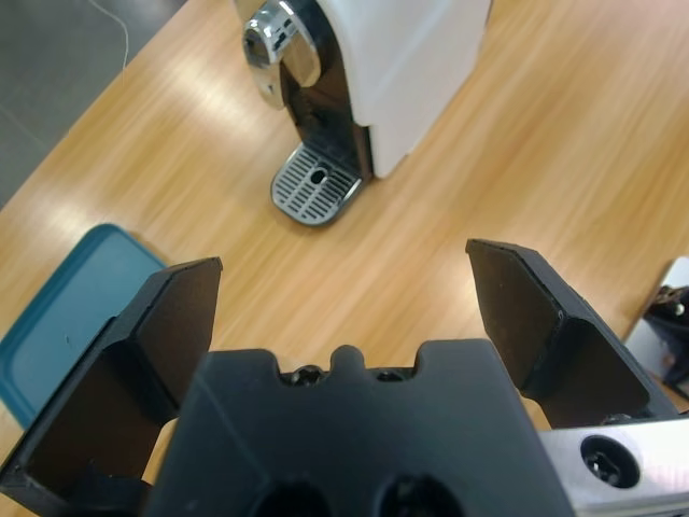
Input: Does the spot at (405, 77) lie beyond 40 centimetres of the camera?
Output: No.
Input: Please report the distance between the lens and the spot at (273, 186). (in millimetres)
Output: Roughly 344 millimetres.
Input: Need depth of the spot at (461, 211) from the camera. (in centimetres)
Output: Roughly 33.5 centimetres.
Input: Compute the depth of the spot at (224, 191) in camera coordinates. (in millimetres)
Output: Roughly 380 millimetres.
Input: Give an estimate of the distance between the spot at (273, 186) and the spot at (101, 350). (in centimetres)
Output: Roughly 29.5 centimetres.
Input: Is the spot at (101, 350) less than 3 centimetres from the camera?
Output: No.
